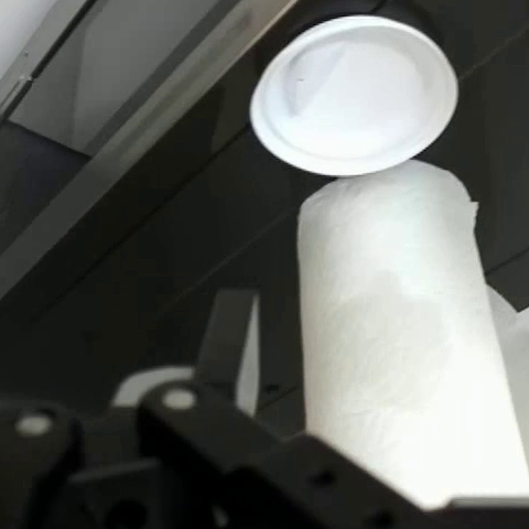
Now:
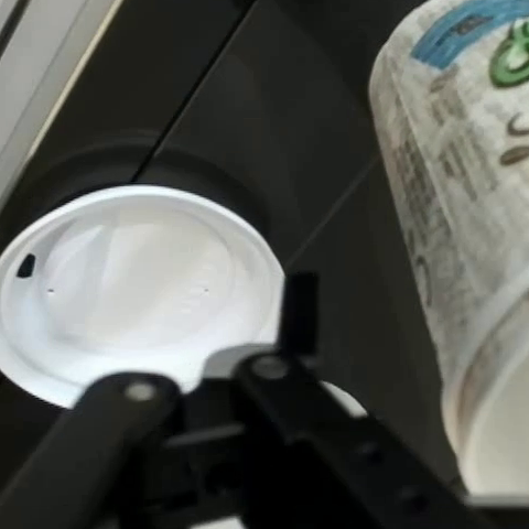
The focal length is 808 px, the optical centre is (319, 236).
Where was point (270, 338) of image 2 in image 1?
[433, 134]
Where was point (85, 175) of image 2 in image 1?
[341, 2]
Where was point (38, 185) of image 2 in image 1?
[307, 3]
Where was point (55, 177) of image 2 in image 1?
[320, 0]
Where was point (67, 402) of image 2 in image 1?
[288, 157]
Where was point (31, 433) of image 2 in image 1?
[242, 175]
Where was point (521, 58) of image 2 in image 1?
out of view
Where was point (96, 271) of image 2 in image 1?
[328, 70]
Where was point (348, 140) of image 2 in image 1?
[521, 4]
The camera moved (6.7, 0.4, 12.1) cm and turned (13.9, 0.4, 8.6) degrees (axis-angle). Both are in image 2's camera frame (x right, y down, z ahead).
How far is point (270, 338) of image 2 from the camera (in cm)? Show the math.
Match in image 1: (433, 134)
Lens distortion: small
With the camera's turn undone = (433, 134) rotated by (-13.9, -0.4, -8.6) degrees = (425, 315)
Parallax in x = 425 - 270 = 155 px
Pixels from centre = 425 - 319 = 106 px
Depth = (focal length * move right - pixels from centre * move ahead) / parallax = (808 * 6.7 - 106 * 12.1) / 155 = (5413.6 - 1282.6) / 155 = 4131 / 155 = 26.7 cm
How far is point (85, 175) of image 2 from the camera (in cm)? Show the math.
Match in image 1: (341, 2)
Lens distortion: small
With the camera's turn undone = (341, 2) rotated by (-13.9, -0.4, -8.6) degrees = (315, 203)
Parallax in x = 315 - 85 = 230 px
Pixels from centre = 315 - 319 = -4 px
Depth = (focal length * move right - pixels from centre * move ahead) / parallax = (808 * 6.7 - (-4) * 12.1) / 230 = (5413.6 - (-48.4)) / 230 = 5462 / 230 = 23.7 cm
